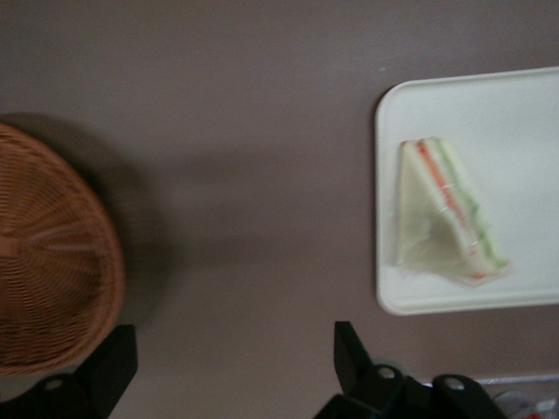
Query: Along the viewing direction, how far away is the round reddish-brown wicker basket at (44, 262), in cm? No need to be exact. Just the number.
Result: 39
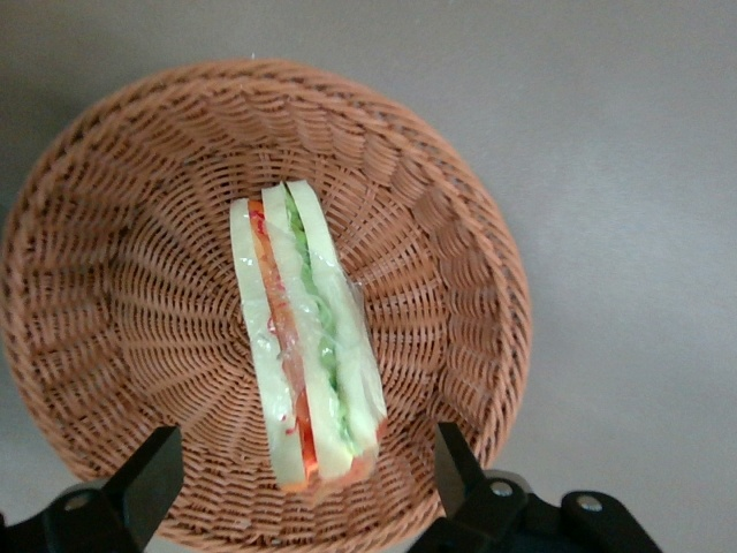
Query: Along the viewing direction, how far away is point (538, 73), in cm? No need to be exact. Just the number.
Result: 25
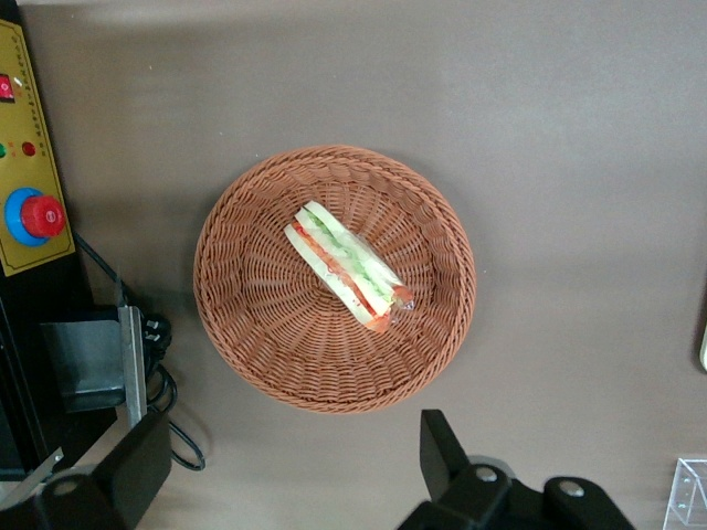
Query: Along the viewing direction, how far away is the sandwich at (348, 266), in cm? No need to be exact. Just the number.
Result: 38
